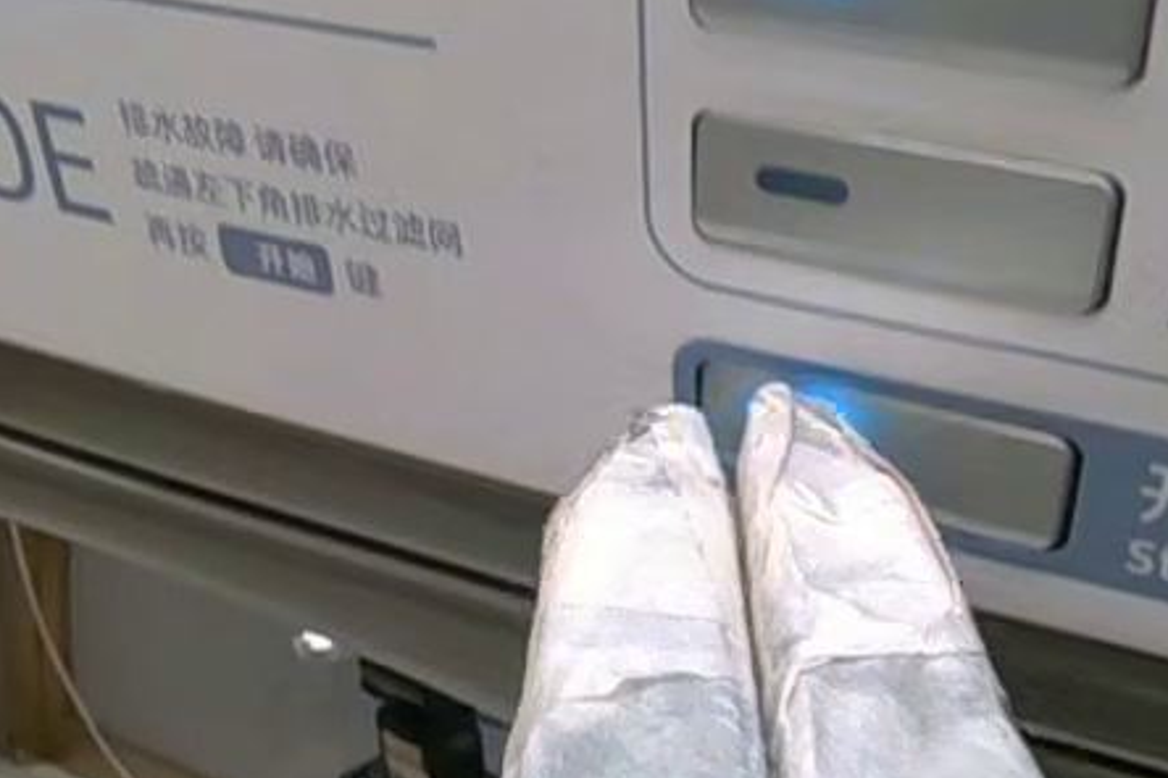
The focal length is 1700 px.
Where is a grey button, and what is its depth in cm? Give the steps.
Position in the image: (906, 211)
Opposite edges: (695, 179), (1110, 249)
Apparent size = √((1110 - 695)² + (249 - 179)²) = 421 px
True size ≈ 3.1 cm
Distance = focal length × true size / apparent size = 1700 × 3.1 / 421 = 12.5 cm
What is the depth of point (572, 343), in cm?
14.3
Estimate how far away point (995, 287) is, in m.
0.123
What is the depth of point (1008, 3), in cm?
11.0
